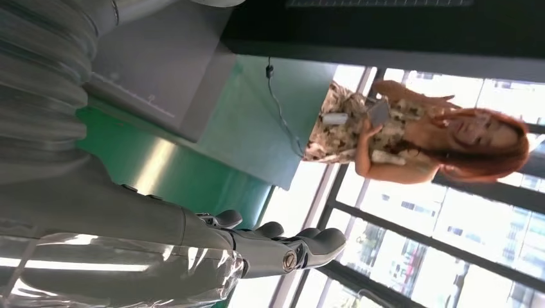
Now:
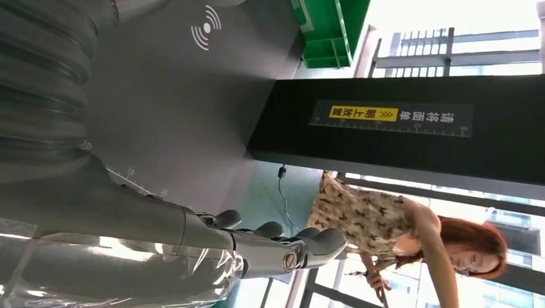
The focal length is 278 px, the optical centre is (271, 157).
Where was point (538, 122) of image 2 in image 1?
out of view
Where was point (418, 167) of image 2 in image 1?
[394, 49]
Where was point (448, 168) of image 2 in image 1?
[430, 49]
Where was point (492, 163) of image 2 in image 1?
[486, 40]
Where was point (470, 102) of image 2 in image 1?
out of view
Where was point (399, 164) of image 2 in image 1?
[374, 47]
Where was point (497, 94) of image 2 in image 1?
out of view
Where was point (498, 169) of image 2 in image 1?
[491, 46]
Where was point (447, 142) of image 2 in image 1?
[437, 16]
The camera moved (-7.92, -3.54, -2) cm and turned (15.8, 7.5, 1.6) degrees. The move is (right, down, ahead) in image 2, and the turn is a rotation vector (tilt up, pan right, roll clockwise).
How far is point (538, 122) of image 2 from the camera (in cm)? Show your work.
Same point in image 1: out of view, so can't triangulate
Depth by eye ≈ 25.5 cm
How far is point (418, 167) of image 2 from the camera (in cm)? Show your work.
Same point in image 1: (394, 49)
Lens distortion: small
Without the rotation = (394, 49) rotated by (-15.8, -7.5, -1.6) degrees = (345, 131)
Disparity in x = 345 − 418 = -73 px
Pixels from centre = 345 − 271 = 74 px
Depth = (focal length × move right − pixels from centre × move ahead) / disparity = (278 × (-7.92) − 74 × (-2)) / (-73) = (-2201.76 − (-148)) / (-73) = -2053.76 / (-73) = 28.1 cm
